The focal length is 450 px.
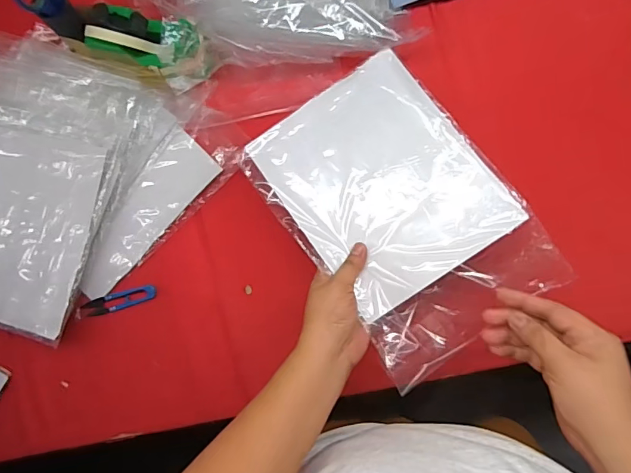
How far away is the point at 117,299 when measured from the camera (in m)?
0.595

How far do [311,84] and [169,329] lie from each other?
380 mm

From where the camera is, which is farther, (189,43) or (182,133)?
(182,133)

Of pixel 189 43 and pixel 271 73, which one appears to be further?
pixel 271 73

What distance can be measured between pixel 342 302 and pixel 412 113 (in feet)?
0.758

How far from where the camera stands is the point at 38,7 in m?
0.514

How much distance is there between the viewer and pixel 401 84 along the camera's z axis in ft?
1.738

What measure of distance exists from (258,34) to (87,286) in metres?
0.398

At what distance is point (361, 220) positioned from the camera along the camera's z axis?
0.520m

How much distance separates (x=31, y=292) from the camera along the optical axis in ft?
1.886

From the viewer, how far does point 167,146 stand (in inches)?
24.14

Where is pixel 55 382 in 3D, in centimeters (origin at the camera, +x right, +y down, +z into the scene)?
(-35.4, 19.8, 59.5)

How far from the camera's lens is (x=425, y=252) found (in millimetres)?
499

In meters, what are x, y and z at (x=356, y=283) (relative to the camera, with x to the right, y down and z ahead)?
(0.045, 0.053, 0.512)

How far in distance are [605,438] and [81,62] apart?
71.6 cm

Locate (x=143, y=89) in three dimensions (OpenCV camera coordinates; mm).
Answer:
(-230, -196, 593)

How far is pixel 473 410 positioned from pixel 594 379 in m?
0.782

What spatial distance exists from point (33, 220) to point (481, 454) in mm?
596

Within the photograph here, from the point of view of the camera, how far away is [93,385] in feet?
1.956

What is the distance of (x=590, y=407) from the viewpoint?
1.237 feet

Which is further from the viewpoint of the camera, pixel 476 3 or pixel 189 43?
pixel 476 3
